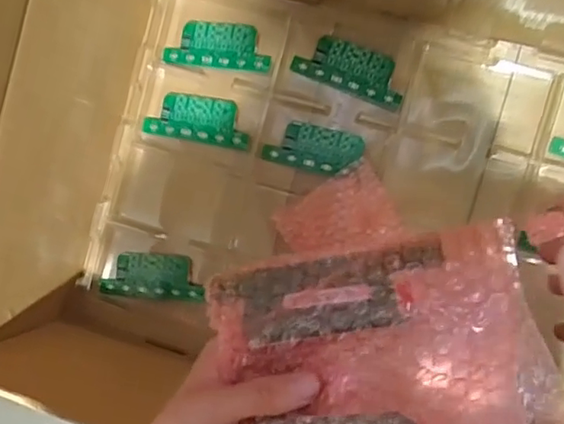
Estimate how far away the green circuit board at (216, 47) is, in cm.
72.2
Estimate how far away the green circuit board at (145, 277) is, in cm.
74.1
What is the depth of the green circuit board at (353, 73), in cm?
69.1
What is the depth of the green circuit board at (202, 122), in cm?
72.3
